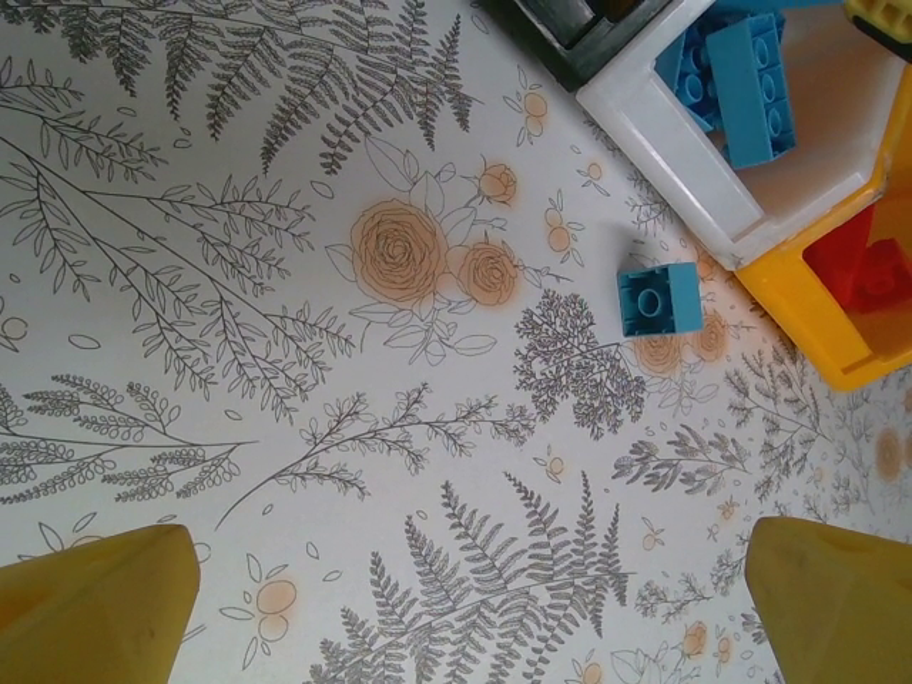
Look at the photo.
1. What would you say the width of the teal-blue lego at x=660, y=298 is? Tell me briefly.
I'd say 0.036 m.
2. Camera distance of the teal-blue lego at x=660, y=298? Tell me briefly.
The depth is 0.254 m.
